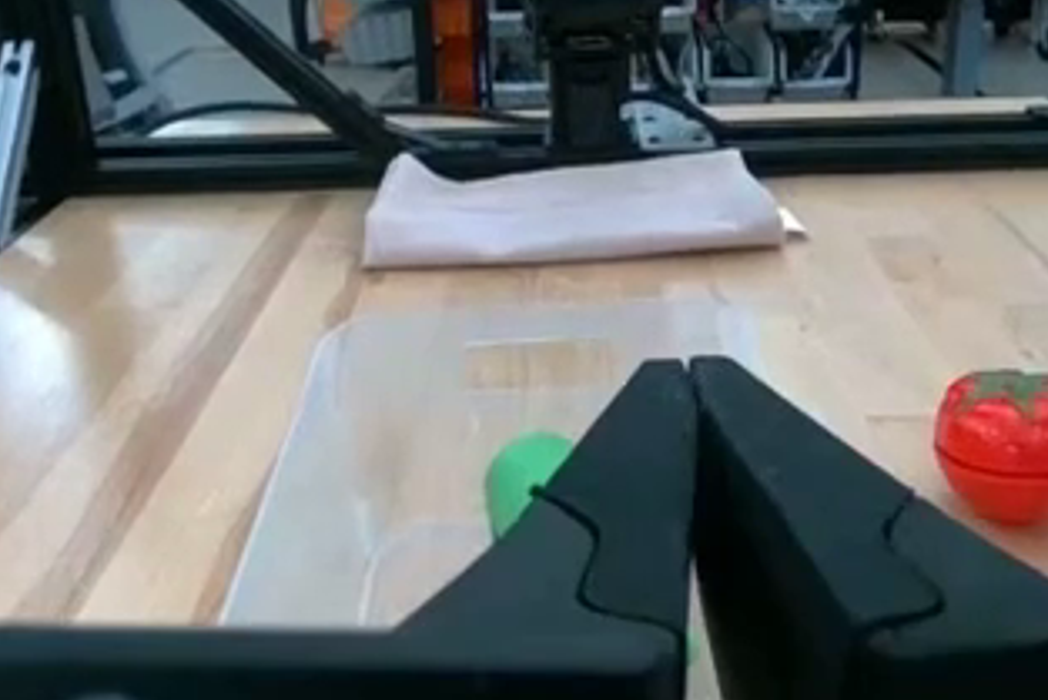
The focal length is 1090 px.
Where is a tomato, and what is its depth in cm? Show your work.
Pixel: (1019, 440)
Edges: (1016, 370), (1016, 527)
Apparent span = 527 - 370 = 157 px
Physical span ≈ 5.3 cm
Distance from the camera = focal length × physical span / apparent span = 1090 × 5.3 / 157 = 36.8 cm
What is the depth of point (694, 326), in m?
0.519
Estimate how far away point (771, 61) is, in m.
2.112
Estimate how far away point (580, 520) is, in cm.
6.9
